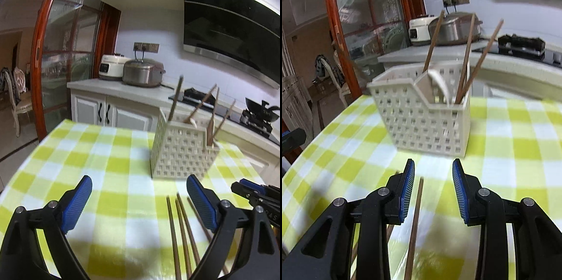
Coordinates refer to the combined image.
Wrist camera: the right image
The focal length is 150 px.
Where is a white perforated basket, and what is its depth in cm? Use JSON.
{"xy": [427, 125], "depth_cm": 22.9}
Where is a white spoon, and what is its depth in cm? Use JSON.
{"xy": [441, 83], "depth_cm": 24.2}
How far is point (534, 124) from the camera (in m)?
0.291
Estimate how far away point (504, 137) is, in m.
0.280
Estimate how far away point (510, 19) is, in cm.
69.9
